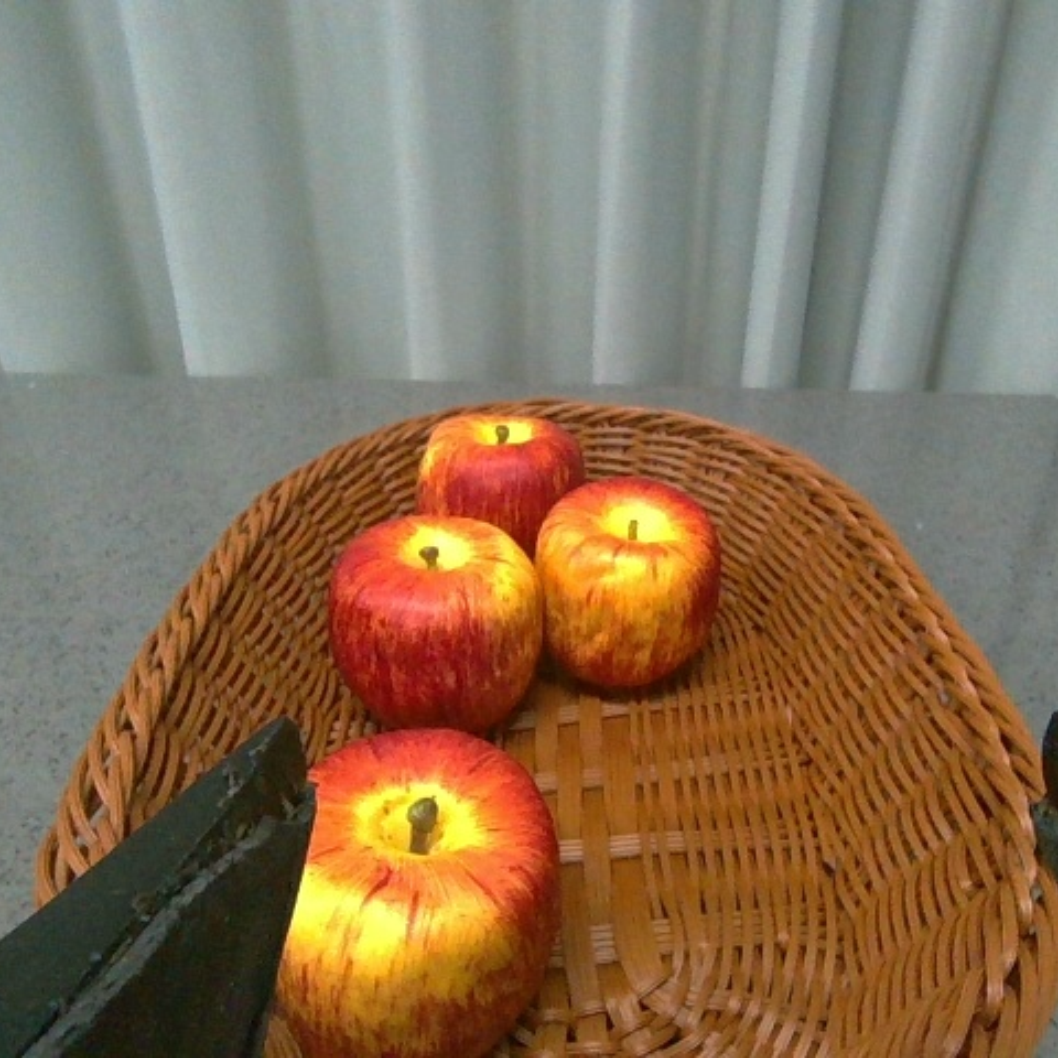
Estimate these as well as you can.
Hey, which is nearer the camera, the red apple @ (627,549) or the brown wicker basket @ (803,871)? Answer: The brown wicker basket
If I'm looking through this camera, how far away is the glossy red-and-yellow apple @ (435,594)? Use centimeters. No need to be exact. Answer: 27 centimetres
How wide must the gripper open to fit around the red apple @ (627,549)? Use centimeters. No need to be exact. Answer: 6 centimetres
